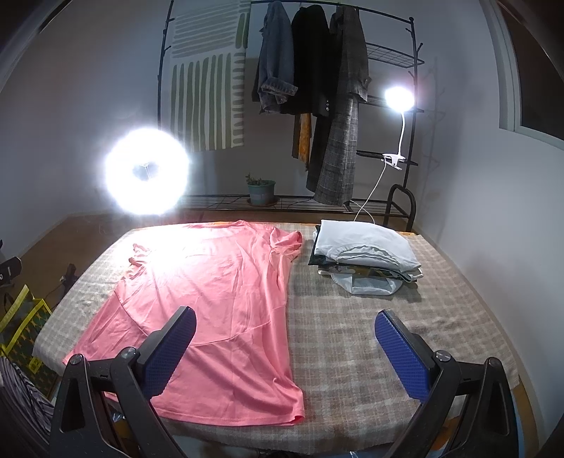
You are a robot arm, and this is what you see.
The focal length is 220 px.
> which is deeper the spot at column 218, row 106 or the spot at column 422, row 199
Probably the spot at column 422, row 199.
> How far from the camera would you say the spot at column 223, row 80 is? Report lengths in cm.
About 80.9 cm.
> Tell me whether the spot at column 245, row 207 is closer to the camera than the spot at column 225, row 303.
no
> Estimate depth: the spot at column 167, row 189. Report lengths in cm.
Roughly 71.0 cm.
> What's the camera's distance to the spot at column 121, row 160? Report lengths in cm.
Estimated at 54.6 cm.
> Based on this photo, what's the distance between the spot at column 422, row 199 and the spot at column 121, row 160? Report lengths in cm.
Just about 181.2 cm.
